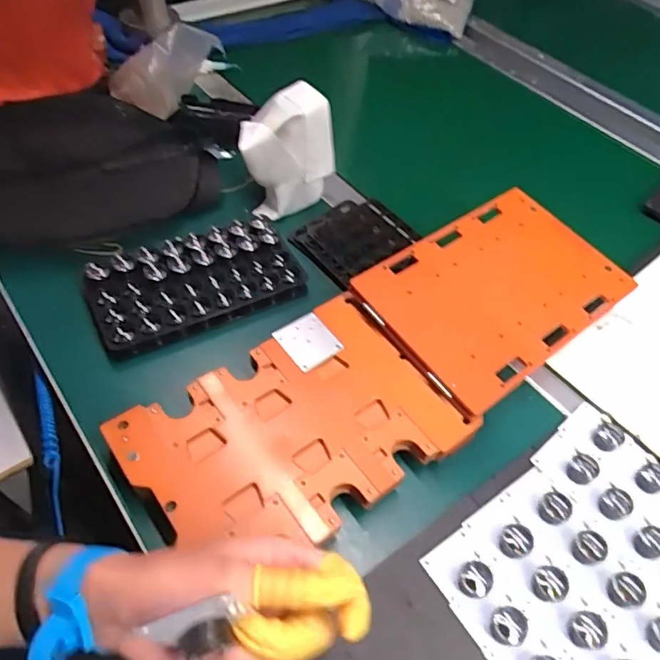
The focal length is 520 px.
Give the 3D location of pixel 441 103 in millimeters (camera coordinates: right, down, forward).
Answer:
(214, -434, 994)

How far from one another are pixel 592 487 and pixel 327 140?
16.58 inches

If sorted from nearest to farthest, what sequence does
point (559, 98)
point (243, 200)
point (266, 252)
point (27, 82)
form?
point (266, 252)
point (243, 200)
point (27, 82)
point (559, 98)

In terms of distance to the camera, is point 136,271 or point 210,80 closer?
point 136,271

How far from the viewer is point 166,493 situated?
36.4 cm

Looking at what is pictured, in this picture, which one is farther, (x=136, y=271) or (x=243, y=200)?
(x=243, y=200)

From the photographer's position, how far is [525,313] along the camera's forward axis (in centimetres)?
46.4

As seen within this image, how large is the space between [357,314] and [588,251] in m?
0.237

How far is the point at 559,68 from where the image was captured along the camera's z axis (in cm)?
85.5

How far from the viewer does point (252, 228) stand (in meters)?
0.530

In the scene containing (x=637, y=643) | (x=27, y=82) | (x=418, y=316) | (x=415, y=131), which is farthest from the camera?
(x=415, y=131)

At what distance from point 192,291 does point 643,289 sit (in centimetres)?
46.9

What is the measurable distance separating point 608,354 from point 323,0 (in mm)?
808

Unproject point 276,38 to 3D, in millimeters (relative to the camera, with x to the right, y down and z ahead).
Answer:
(-87, -480, 853)

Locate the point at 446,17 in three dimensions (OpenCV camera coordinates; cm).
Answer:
(19.4, -52.1, 86.4)

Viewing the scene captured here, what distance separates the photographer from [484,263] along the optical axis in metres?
0.491

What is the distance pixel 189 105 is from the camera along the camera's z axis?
0.648m

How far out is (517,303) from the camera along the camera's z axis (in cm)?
46.8

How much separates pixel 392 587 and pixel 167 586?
171 mm

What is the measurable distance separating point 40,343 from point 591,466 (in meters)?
0.484

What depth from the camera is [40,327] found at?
1.564 ft

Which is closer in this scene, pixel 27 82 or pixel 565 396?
pixel 565 396

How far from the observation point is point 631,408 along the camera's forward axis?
495mm
